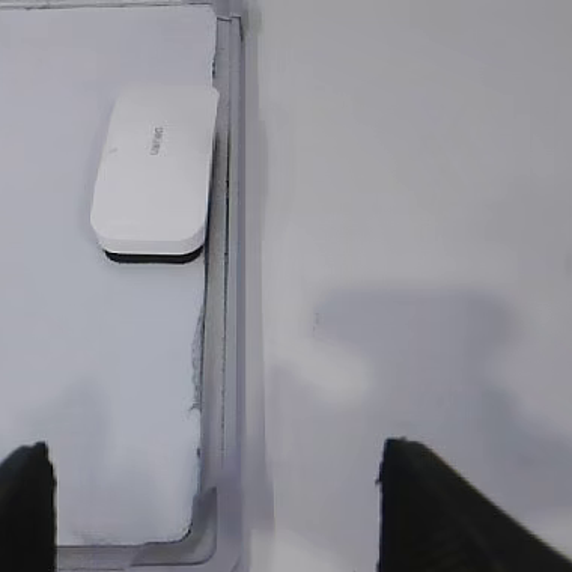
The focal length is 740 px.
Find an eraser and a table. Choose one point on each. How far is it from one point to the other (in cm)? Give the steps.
Eraser: pixel (155, 170), depth ≈ 40.2 cm
Table: pixel (458, 228), depth ≈ 42.0 cm
Offset in the image plane ≈ 17.2 cm
Depth offset = 42.0 - 40.2 = 1.8 cm
Total distance = √(offset in the image plane² + depth offset²) = √(17.2² + 1.8²) = 17.3 cm
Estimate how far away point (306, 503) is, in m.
0.33
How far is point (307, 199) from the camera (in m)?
0.44
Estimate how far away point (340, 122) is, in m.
0.48
